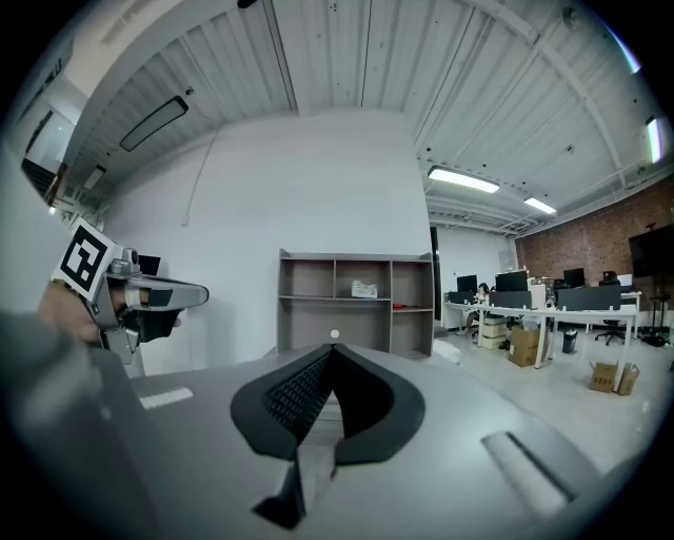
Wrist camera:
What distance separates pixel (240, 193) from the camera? 105.4 cm
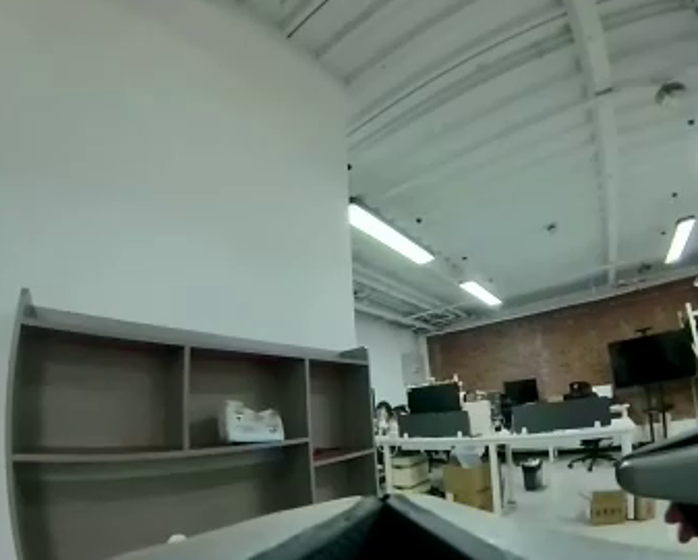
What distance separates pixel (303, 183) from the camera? 122.7 cm
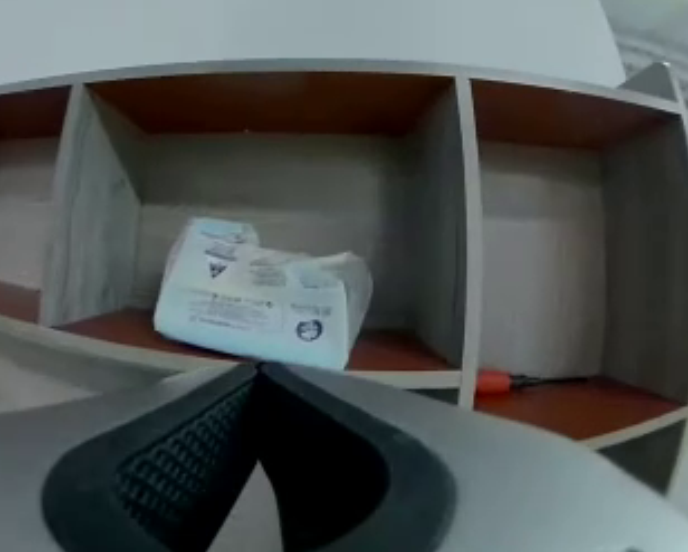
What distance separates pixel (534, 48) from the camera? 36.5 cm
